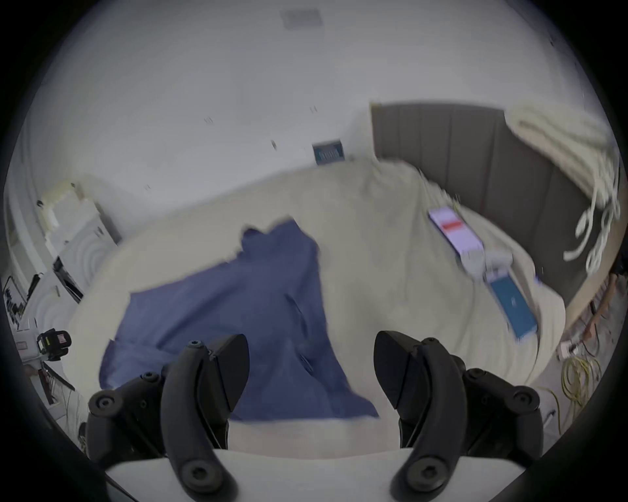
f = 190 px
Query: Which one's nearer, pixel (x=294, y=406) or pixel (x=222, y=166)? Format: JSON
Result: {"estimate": "pixel (x=294, y=406)"}
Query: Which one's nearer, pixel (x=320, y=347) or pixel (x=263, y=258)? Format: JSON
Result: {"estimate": "pixel (x=320, y=347)"}
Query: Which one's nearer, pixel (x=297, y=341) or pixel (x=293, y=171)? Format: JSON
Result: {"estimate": "pixel (x=297, y=341)"}
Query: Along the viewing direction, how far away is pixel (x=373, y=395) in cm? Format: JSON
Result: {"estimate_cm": 19}
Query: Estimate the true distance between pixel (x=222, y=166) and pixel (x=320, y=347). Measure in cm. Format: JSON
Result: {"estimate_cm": 114}
